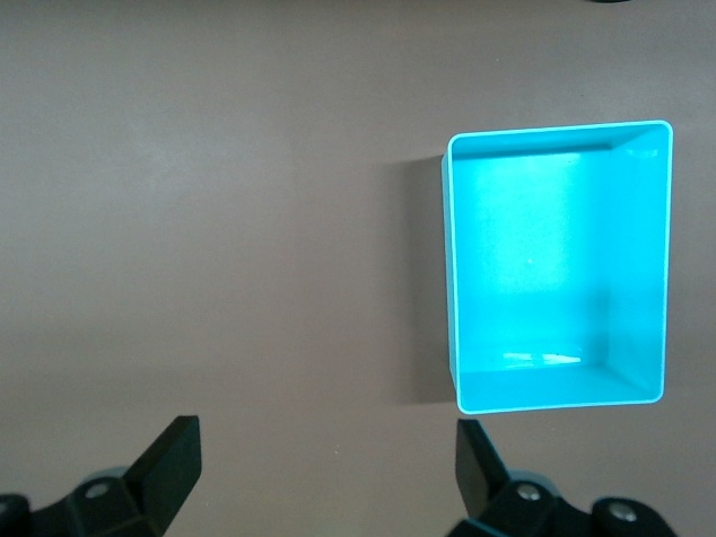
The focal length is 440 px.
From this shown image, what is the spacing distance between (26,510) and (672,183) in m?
0.695

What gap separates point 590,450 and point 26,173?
870 millimetres

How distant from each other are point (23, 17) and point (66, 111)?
0.393ft

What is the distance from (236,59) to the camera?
55.5 cm

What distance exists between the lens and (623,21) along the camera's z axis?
538 millimetres

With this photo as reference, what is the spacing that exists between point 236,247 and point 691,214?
0.608 meters

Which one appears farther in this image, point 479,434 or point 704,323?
point 704,323

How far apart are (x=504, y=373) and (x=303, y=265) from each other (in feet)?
1.023

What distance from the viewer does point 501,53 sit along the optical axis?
547mm

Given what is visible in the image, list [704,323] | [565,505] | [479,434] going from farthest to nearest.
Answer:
[704,323], [479,434], [565,505]

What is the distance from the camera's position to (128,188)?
58.2cm

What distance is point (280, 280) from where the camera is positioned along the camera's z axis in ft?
1.953

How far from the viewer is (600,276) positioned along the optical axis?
0.586m

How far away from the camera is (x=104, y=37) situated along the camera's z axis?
1.820 feet

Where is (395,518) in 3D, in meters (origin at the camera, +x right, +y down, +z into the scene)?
(0.056, 0.372, 0.643)

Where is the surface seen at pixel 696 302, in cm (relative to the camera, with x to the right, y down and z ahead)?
(46.2, 4.7, 58.7)

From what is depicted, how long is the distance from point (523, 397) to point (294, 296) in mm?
320

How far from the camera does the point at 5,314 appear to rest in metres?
0.610

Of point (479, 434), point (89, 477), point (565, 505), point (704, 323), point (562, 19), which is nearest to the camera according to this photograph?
point (565, 505)

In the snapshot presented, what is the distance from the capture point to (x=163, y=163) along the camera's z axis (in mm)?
576

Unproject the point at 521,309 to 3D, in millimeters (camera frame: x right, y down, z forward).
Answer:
(223, 57, 594)

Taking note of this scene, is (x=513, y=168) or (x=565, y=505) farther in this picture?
(x=513, y=168)

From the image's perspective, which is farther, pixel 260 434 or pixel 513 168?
pixel 260 434
